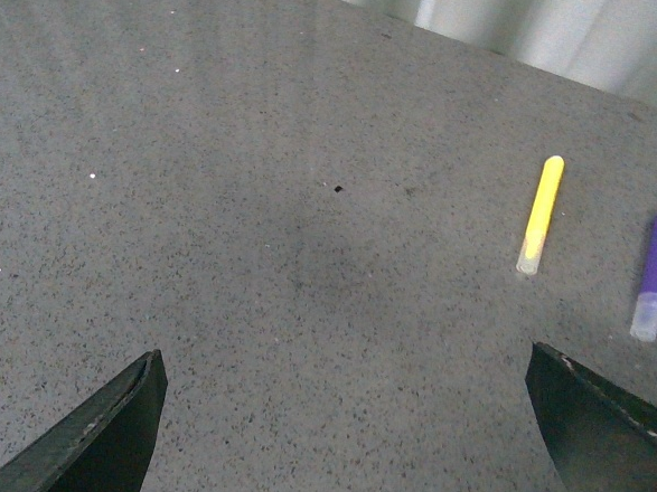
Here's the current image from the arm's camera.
Input: Suppose the arm on whichever side of the frame is closer handles the purple pen at (643, 330). Is that the right-side arm?
Output: yes
Input: Picture this frame reflected across its vertical center line. On which side of the yellow pen at (538, 224), left or right, does the purple pen at (643, 330) land?
Output: left
Input: Of the gripper's right or left sides in the wrist camera view, which one has the yellow pen at (538, 224)?
Output: right
Input: In a coordinate system for this image where y increases upward, would the yellow pen at (538, 224) get a lower y value than the purple pen at (643, 330)?
Output: no
Input: Calling sorted(objects, key=lambda o: o.y) on pixel coordinates with y pointing down, which is first, the yellow pen at (538, 224) or the purple pen at (643, 330)?
Output: the yellow pen
